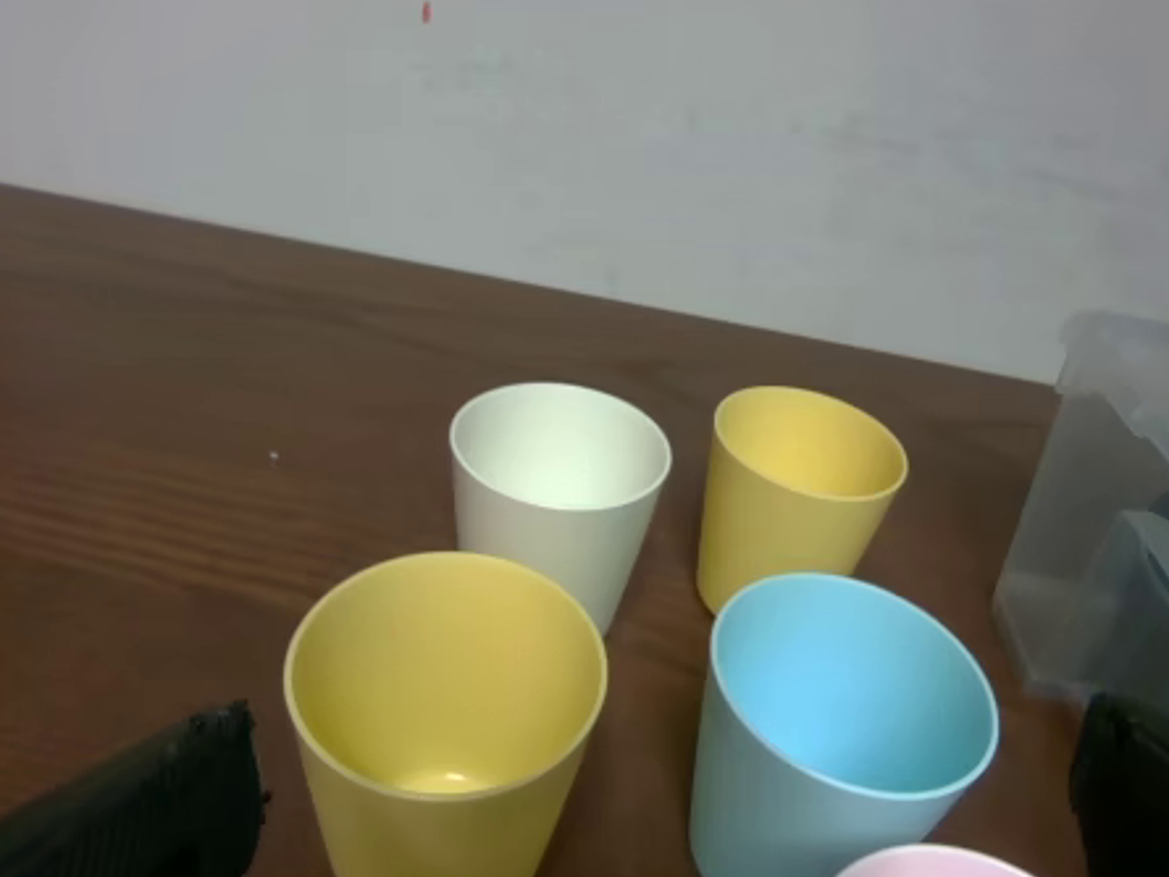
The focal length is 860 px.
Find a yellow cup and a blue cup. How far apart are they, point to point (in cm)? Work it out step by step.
Yellow cup: at (805, 460), depth ≈ 35.9 cm
Blue cup: at (849, 715), depth ≈ 27.1 cm
Gap across the image ≈ 7.9 cm
Depth gap = 35.9 - 27.1 = 8.8 cm
Total distance = sqrt(gap across the image^2 + depth gap^2) = sqrt(7.9^2 + 8.8^2) = 11.8 cm
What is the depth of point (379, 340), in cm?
50.8
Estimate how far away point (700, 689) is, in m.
0.324
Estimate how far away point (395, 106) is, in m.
0.544
